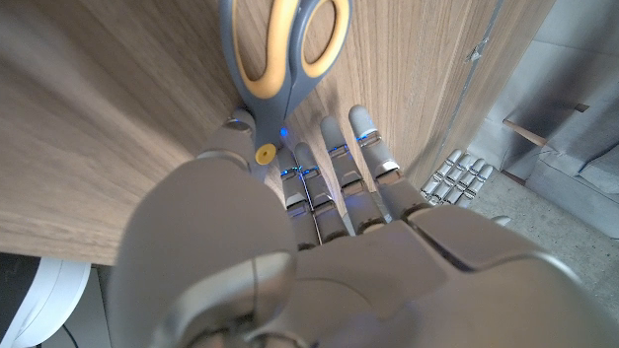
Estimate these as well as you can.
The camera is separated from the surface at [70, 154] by 0.100 m.
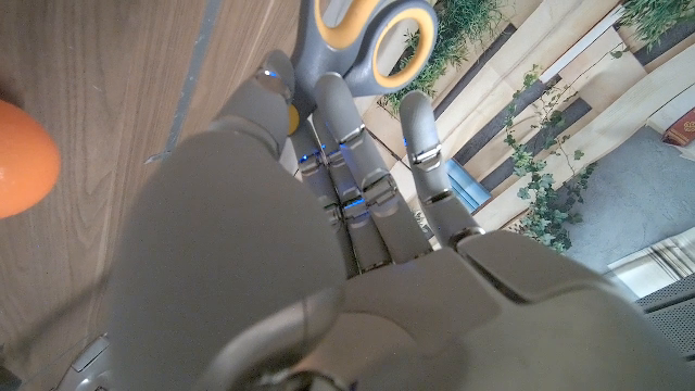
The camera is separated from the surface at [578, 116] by 0.446 m.
